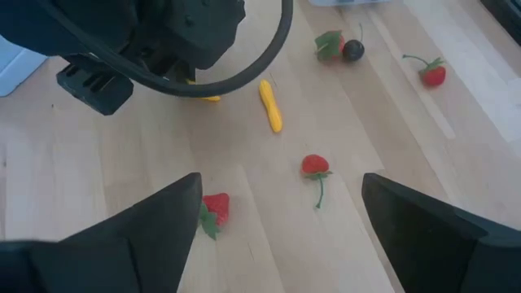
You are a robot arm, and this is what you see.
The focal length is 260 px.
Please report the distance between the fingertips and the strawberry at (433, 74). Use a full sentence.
Measured from the fingertips, the strawberry at (433, 74) is 11.5 inches away.

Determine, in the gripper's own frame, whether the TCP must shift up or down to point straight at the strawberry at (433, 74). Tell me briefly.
Move the gripper up.

